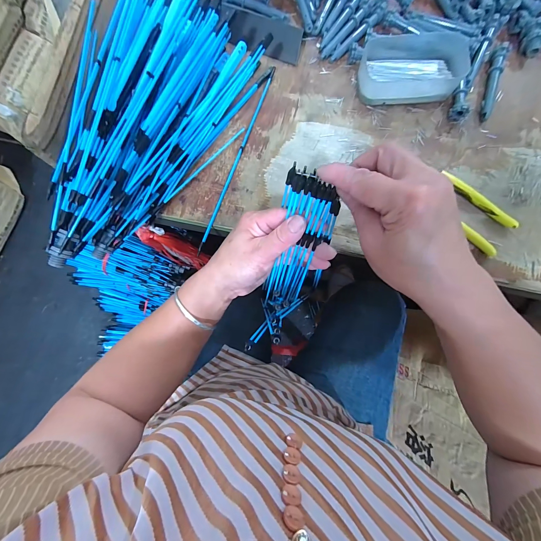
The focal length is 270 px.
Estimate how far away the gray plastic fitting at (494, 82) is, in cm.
33.6
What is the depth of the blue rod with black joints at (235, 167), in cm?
34.0
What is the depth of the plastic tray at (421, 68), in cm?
33.4
